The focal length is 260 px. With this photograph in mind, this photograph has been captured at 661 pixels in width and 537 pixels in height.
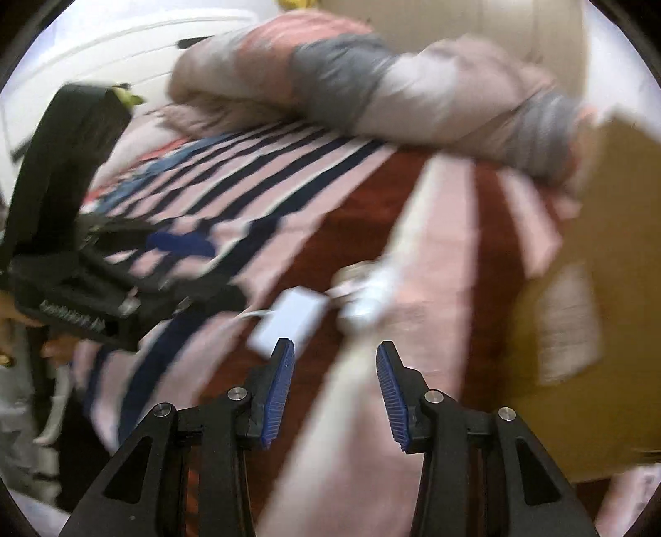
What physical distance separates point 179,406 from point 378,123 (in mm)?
533

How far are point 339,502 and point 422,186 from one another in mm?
361

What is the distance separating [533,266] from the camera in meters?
0.209

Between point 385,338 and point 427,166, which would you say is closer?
point 385,338

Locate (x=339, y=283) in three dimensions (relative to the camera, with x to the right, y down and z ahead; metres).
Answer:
(0.007, 0.011, 0.199)

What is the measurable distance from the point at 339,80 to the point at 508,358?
0.488 meters

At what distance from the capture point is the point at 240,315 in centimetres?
18.1

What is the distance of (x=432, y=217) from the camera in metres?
0.268

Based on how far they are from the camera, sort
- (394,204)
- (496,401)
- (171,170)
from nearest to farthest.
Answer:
(496,401)
(394,204)
(171,170)

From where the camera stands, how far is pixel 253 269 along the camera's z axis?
0.702ft

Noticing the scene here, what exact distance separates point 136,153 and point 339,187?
0.532 meters

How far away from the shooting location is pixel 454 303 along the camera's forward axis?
185mm

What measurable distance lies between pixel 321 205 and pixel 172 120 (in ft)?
1.843

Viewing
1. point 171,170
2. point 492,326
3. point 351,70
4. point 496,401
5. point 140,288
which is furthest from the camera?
point 171,170

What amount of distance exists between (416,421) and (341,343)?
100 millimetres

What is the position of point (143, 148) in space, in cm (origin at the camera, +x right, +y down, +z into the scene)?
(-46.2, -30.7, 46.0)

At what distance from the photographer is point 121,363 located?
5.79 inches

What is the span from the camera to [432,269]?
8.26 inches

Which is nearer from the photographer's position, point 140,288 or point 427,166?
point 140,288

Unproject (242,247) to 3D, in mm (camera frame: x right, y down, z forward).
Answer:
(-84, -21, 235)

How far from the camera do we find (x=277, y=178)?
35.3cm

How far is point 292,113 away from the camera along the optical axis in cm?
62.0
